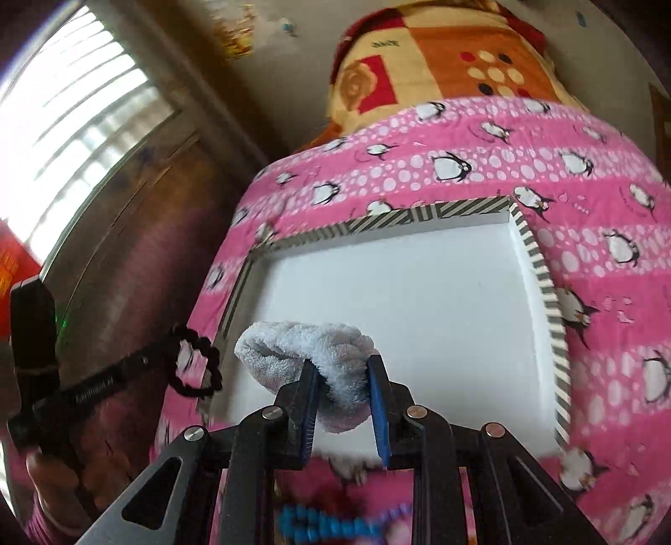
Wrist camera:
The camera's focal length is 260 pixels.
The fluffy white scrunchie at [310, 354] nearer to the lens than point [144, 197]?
yes
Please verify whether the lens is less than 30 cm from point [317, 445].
yes
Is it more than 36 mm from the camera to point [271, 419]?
yes
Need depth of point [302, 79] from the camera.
about 53.2 cm
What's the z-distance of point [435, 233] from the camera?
about 25.7 cm
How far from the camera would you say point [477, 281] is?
about 21.0 cm
